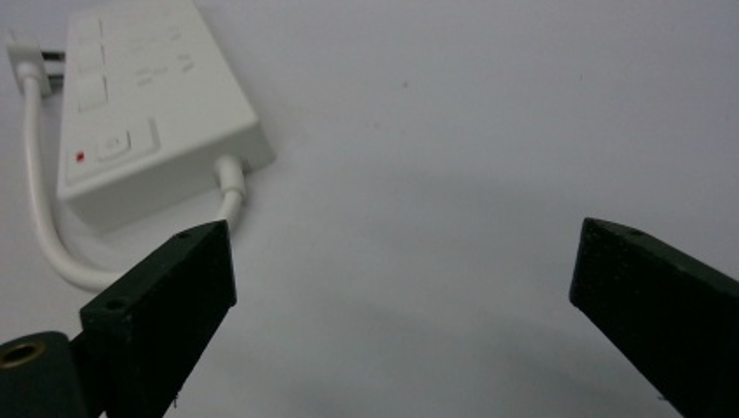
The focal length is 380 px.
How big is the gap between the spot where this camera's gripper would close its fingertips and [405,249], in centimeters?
3.4

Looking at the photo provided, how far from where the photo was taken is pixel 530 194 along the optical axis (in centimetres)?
15.5

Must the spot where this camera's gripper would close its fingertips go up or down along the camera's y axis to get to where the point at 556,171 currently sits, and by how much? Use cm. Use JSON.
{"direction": "up", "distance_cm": 2.2}

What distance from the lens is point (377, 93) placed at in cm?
21.3

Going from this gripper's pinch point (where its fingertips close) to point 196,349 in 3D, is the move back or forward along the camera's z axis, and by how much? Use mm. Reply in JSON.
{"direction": "back", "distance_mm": 36}

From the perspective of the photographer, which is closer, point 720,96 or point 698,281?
point 698,281

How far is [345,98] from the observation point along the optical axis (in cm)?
21.3

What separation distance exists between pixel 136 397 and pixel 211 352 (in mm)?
70

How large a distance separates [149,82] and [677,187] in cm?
25.0

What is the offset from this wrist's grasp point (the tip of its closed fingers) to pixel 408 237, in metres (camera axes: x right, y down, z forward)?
(0.007, 0.005, 0.036)

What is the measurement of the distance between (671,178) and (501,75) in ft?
0.322

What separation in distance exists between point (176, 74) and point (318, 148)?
0.089 m

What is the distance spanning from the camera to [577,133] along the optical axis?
0.176 metres

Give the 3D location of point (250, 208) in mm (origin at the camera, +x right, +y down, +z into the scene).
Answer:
(-52, 0, 167)

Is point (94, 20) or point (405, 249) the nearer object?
point (405, 249)

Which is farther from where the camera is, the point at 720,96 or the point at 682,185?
the point at 720,96

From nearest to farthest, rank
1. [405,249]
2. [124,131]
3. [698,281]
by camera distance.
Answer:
[698,281], [405,249], [124,131]

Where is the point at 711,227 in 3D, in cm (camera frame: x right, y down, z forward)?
(12.5, 0.7, 13.7)

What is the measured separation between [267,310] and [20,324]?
0.313ft

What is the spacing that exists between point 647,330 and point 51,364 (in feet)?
0.330

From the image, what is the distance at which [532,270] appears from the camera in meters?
0.133

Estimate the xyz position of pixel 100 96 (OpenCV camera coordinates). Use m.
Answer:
(-0.139, -0.058, 0.194)

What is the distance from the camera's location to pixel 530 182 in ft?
0.524

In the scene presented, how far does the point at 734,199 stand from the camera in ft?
0.471

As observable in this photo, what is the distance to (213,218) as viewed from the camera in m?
0.167

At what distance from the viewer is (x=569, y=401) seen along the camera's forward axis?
10.7cm

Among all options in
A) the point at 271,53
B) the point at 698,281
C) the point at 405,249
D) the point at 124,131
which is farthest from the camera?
the point at 271,53
